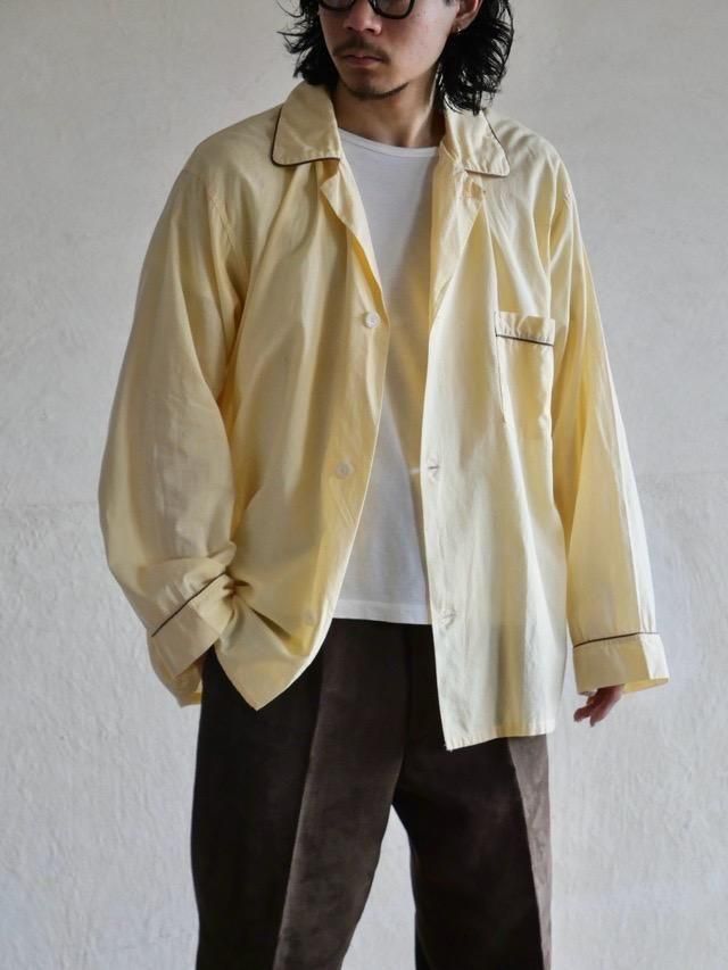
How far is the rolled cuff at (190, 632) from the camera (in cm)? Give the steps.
Opposite edges: (226, 574), (177, 700)
Actual size: about 14.0 cm
Size in the image = sqrt((226 - 177)^2 + (700 - 574)^2) = 135 px
Focal length: about 2570 px
Distance from the camera = focal length * actual size / size in the image = 2570 * 14.0 / 135 = 266.5 cm
